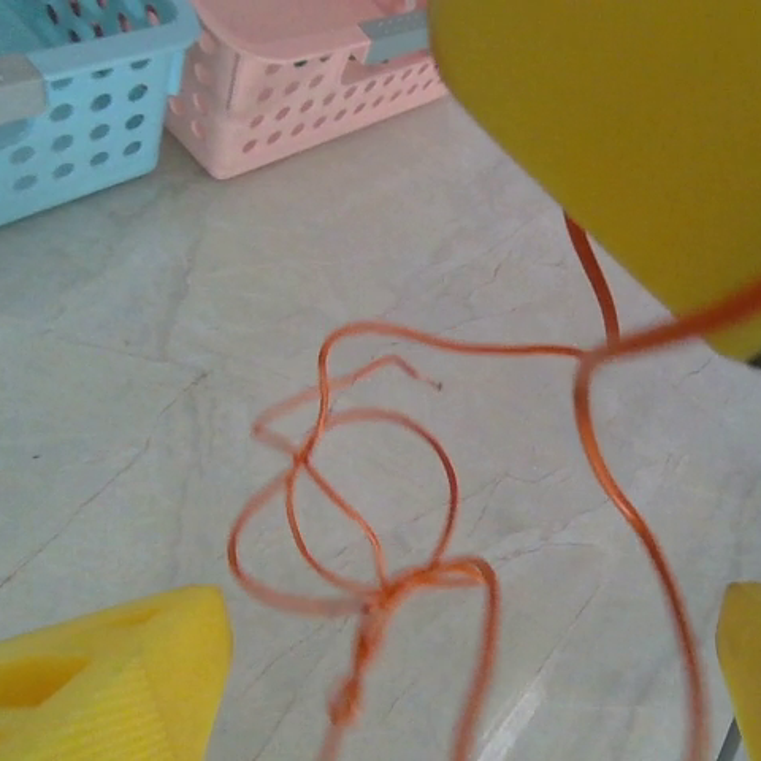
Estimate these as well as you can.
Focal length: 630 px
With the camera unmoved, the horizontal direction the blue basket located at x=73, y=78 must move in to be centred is right.
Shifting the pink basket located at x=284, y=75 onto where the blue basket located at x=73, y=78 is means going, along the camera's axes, 0.055 metres left, 0.027 metres down and 0.052 metres back.
